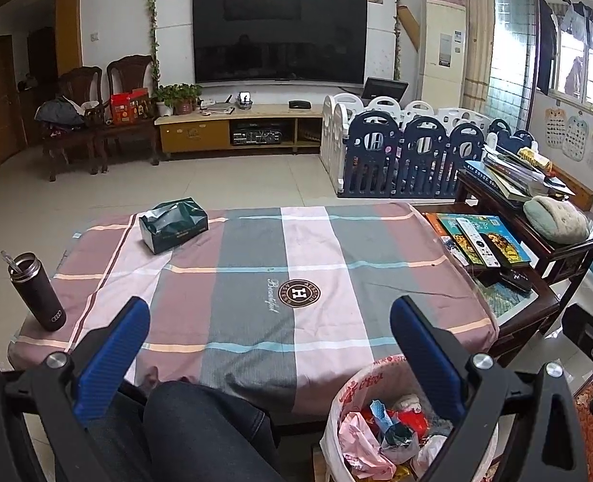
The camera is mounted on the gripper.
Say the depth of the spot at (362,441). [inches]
14.1 in

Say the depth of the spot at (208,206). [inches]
71.5 in

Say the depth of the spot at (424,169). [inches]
74.4 in

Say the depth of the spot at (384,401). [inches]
19.2 in

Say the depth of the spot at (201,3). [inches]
75.9 in

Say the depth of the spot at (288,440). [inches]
26.9 in

